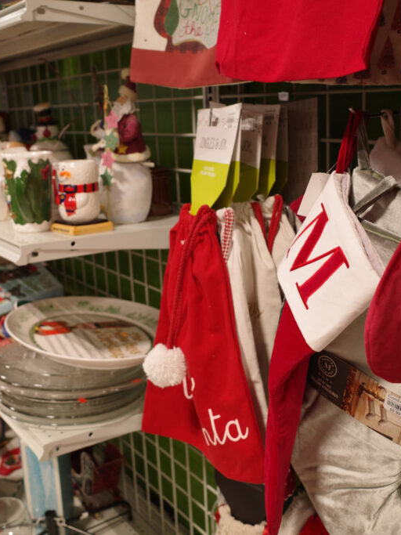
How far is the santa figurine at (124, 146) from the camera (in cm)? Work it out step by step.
Opposite edges: (104, 92), (135, 222)
Physical size ≈ 25.6 cm
Apparent size = √((135 − 104)² + (222 − 92)²) = 134 px
Focal length ≈ 570 px
Depth = focal length × physical size / apparent size = 570 × 25.6 / 134 = 108.9 cm
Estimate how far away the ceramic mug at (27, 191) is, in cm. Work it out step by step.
Opposite edges: (26, 151), (31, 232)
Physical size ≈ 15.1 cm
Apparent size = √((31 − 26)² + (232 − 151)²) = 81 px
Depth = focal length × physical size / apparent size = 570 × 15.1 / 81 = 106.3 cm
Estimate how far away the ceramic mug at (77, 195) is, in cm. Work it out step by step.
Opposite edges: (77, 159), (77, 223)
Physical size ≈ 11.4 cm
Apparent size = 223 − 159 = 64 px
Depth = focal length × physical size / apparent size = 570 × 11.4 / 64 = 101.5 cm
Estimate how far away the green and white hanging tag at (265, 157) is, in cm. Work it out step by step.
Opposite edges: (263, 104), (263, 196)
Physical size ≈ 14.2 cm
Apparent size = 196 − 104 = 92 px
Depth = focal length × physical size / apparent size = 570 × 14.2 / 92 = 88.0 cm
